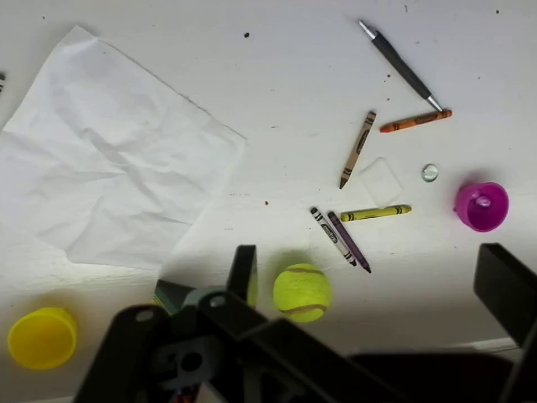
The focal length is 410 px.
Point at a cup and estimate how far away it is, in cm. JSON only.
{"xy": [470, 207], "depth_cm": 51.2}
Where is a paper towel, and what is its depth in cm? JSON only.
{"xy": [115, 162], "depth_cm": 40.7}
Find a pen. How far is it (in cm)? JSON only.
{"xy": [401, 65], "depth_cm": 45.1}
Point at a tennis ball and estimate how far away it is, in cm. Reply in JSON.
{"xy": [302, 293], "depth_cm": 42.2}
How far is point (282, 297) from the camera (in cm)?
43.2
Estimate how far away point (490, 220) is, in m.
0.50
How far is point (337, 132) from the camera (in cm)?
45.8
